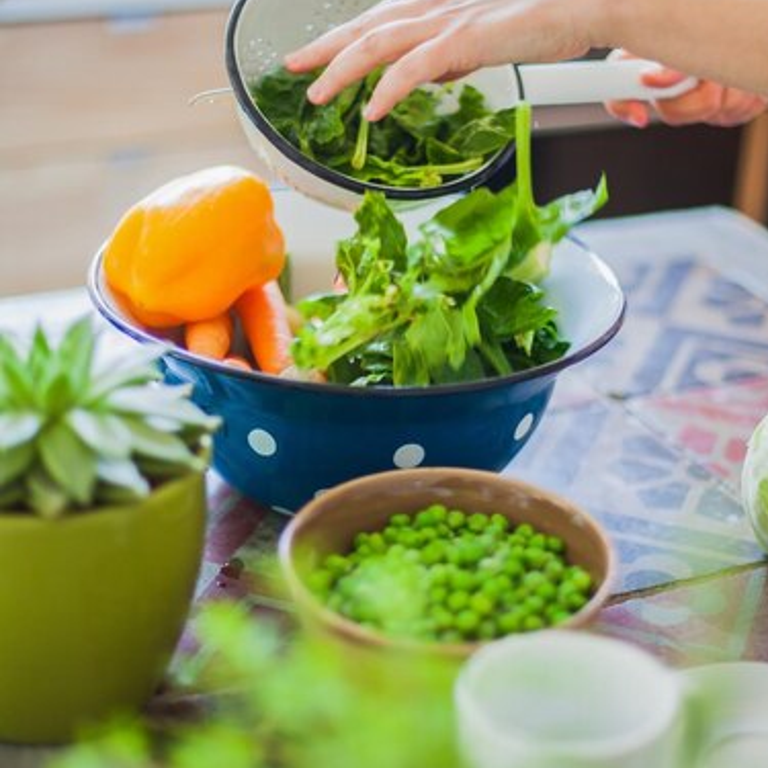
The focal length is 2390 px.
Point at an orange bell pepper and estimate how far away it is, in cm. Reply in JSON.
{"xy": [195, 246], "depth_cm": 125.3}
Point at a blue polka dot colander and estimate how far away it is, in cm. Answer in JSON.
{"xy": [371, 420], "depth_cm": 119.0}
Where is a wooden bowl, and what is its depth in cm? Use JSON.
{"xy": [414, 496], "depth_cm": 113.1}
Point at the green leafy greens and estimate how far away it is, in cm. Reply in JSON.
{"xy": [445, 287], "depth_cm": 121.3}
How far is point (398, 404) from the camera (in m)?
1.183
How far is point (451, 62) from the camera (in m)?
1.295
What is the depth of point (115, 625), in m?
1.062
